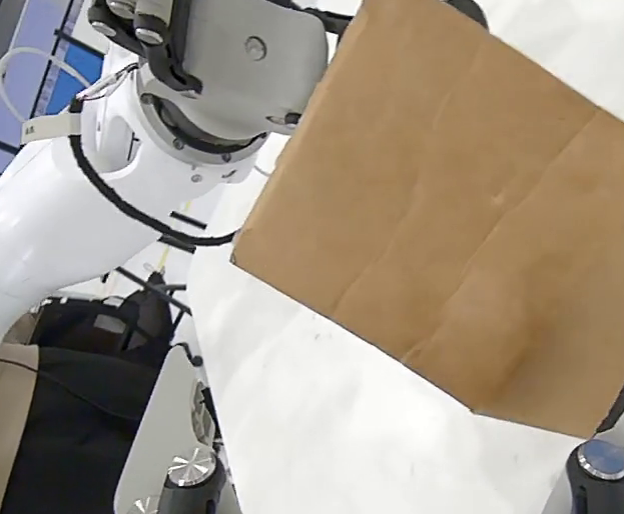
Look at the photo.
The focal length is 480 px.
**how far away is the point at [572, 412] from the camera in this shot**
14.0 centimeters

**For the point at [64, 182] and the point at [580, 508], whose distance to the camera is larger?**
the point at [64, 182]

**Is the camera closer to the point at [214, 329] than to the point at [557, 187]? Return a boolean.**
false

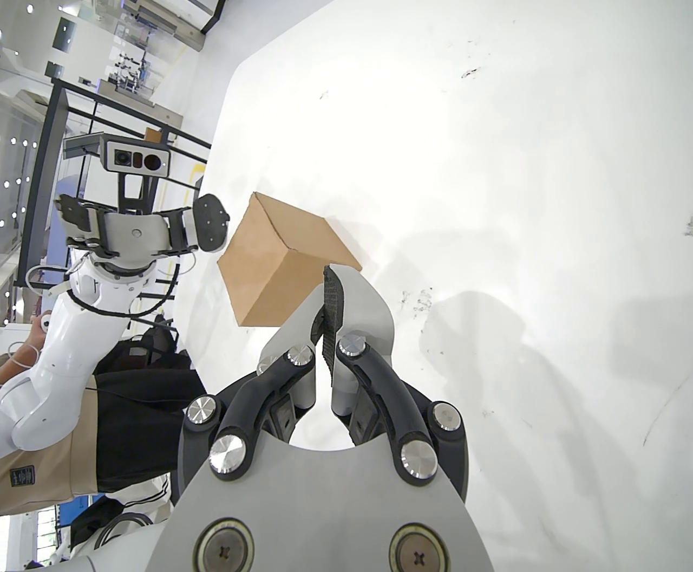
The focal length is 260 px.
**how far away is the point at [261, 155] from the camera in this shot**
40.9 centimeters

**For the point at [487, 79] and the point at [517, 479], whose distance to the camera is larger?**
the point at [487, 79]

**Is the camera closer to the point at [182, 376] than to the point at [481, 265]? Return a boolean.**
false

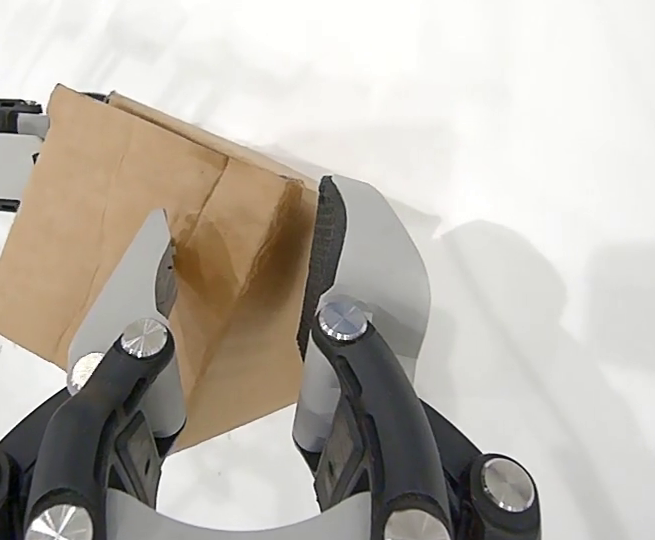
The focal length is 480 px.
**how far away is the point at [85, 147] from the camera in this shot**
13.1 centimeters

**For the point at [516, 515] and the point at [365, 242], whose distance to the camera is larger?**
the point at [365, 242]

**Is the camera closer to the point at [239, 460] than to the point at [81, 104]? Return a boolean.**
false

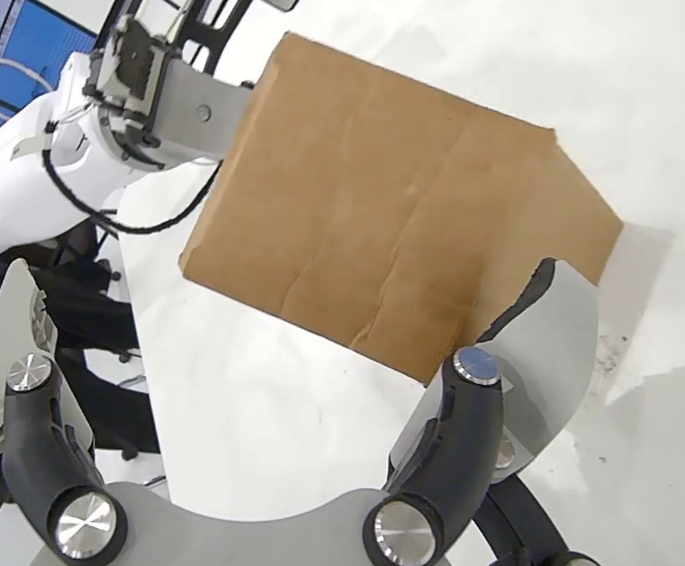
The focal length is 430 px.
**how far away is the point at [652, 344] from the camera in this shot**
17.2 centimeters

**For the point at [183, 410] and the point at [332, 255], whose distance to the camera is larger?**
the point at [183, 410]

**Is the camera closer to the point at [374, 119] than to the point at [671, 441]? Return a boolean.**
true

